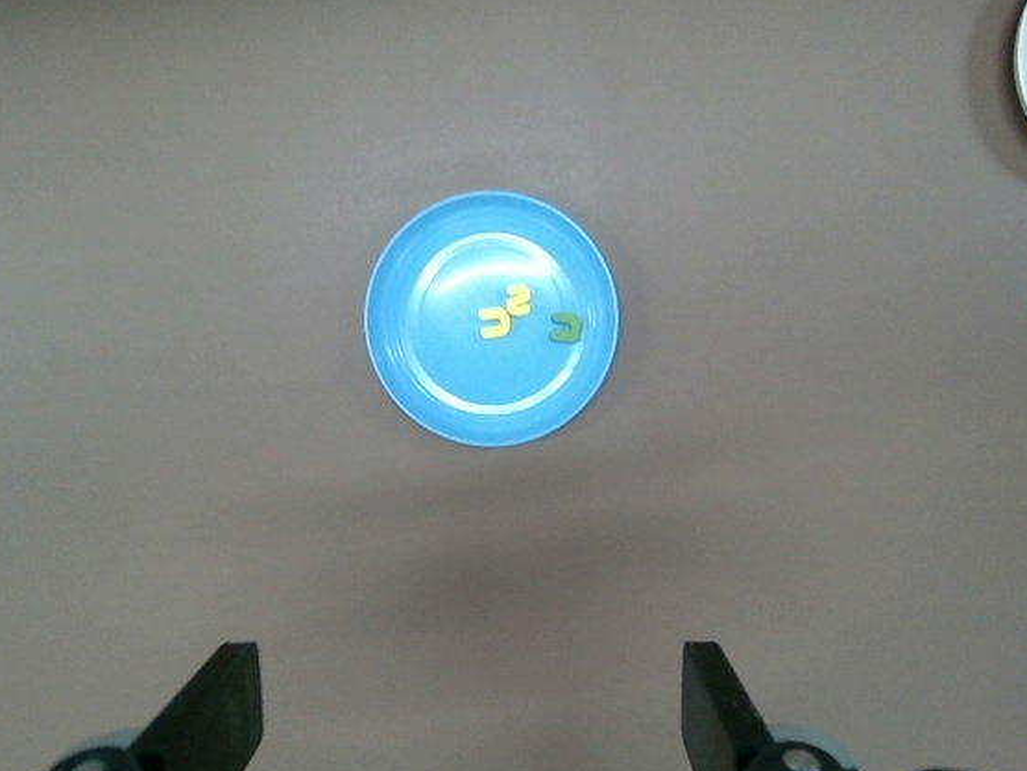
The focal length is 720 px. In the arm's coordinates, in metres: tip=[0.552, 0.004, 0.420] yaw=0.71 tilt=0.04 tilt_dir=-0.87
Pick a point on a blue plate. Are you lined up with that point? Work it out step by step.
Blue plate: at (490, 296)
Where the gripper would land: (507, 395)
Gap right in the image ~ -0.012 m
Gap up in the image ~ 0.080 m
Image right, in the arm's axes = (cos(yaw), sin(yaw)) = (cos(0.71), sin(0.71)) = (0.758, 0.652)
Image up, in the arm's axes = (-sin(yaw), cos(yaw)) = (-0.652, 0.758)
Move = gap right * image right + gap up * image up = -0.012 * (0.758, 0.652) + 0.080 * (-0.652, 0.758) = (-0.061, 0.053) m
Goal = tip + move = (0.552, 0.004) + (-0.061, 0.053) = (0.491, 0.057) m
Distance to move = sqrt((-0.061)**2 + 0.053**2) = 0.081 m
Lined up (within 0.02 m)? 0.081 >= 0.02, so no
